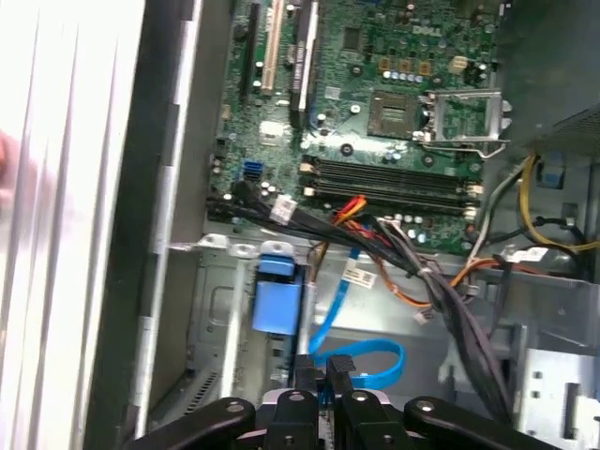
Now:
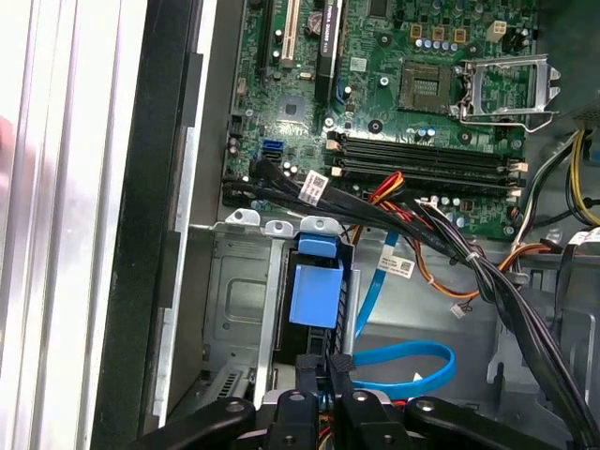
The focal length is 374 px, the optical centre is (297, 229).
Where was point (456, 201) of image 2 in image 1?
[418, 219]
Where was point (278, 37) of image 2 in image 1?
[259, 68]
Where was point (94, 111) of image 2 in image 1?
[91, 131]
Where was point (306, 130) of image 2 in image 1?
[283, 153]
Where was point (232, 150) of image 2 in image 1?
[216, 170]
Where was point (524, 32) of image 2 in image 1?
[482, 66]
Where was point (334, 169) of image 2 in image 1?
[306, 189]
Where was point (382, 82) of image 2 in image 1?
[354, 109]
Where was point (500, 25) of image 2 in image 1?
[460, 60]
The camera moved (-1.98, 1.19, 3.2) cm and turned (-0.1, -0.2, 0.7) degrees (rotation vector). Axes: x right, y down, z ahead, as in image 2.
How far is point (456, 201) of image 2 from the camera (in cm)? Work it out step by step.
Same point in image 1: (418, 219)
Lens distortion: small
Without the rotation = (418, 219) rotated by (0.1, 0.2, -0.7) degrees = (419, 217)
Disparity in x = 419 - 456 = -37 px
Pixels from centre = 419 - 297 = 122 px
Depth = (focal length · move right - pixels from centre · move ahead) / disparity = (374 · (-1.98) - 122 · 3.2) / (-37) = (-740.52 - 390.4) / (-37) = -1130.92 / (-37) = 30.6 cm
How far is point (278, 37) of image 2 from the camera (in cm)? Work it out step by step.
Same point in image 1: (259, 68)
Lens distortion: small
Without the rotation = (259, 68) rotated by (0.1, 0.2, -0.7) degrees = (258, 68)
Disparity in y = 68 - 37 = 31 px
Pixels from centre = 68 - 229 = -161 px
Depth = (focal length · move down - pixels from centre · move ahead) / disparity = (374 · 1.19 - (-161) · 3.2) / 31 = (445.06 - (-515.2)) / 31 = 960.26 / 31 = 31.0 cm
